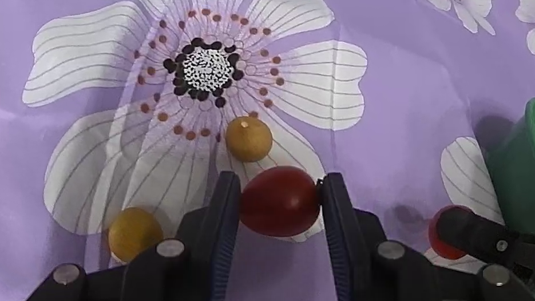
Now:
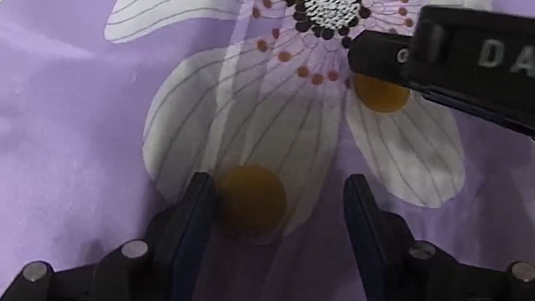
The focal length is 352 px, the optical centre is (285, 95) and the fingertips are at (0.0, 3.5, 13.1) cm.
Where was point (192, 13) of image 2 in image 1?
[87, 83]
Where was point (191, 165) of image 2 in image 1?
[82, 206]
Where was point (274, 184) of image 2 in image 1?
[151, 222]
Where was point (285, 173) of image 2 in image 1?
[160, 214]
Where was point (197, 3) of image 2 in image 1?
[91, 74]
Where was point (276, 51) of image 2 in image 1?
[156, 112]
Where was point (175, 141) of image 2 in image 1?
[66, 187]
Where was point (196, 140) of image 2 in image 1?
[88, 186]
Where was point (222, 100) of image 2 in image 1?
[111, 152]
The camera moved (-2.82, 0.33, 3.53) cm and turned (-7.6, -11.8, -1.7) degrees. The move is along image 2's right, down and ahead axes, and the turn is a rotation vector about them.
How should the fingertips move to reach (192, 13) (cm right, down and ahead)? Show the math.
Same point in image 1: (87, 83)
Lens distortion: too large to triangulate
Depth by eye ~ 13.8 cm
Right of the camera ~ -3.8 cm
Down from the camera ~ -3.4 cm
From the fingertips = (right, down, depth) - fingertips = (-3.8, -3.4, 13.8) - (0.0, 3.5, 13.1) = (-3.8, -6.9, 0.7) cm
Between the fingers? no
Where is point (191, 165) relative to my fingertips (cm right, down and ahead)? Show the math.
Same point in image 1: (82, 206)
Lens distortion: too large to triangulate
Depth by eye ~ 11.6 cm
Right of the camera = (x - centre x) * depth / focal length = (191 - 285) * 11.6 / 352 = -3.1 cm
Down from the camera = (y - centre y) * depth / focal length = (165 - 95) * 11.6 / 352 = 2.3 cm
From the fingertips = (right, down, depth) - fingertips = (-3.1, 2.3, 11.6) - (0.0, 3.5, 13.1) = (-3.1, -1.2, -1.5) cm
Between the fingers? maybe
